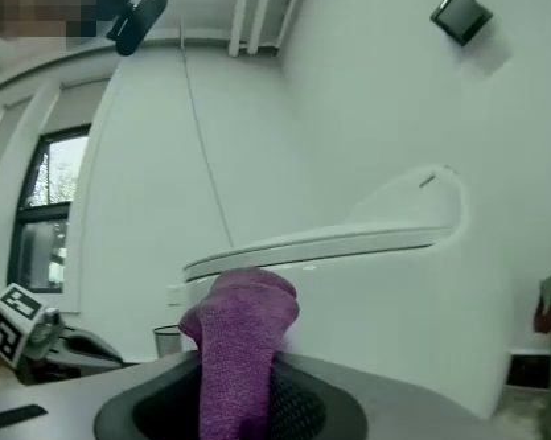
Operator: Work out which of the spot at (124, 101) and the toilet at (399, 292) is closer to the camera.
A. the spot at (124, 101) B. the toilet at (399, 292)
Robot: B
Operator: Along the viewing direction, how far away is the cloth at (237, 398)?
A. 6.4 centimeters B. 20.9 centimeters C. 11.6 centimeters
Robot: A
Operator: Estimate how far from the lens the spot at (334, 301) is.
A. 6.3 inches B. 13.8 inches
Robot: A
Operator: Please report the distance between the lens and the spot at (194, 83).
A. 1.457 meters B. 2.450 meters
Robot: A
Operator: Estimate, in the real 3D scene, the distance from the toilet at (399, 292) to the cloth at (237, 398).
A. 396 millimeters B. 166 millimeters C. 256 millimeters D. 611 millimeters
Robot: B
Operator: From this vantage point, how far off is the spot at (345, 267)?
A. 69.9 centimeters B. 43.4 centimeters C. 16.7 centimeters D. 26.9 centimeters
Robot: C
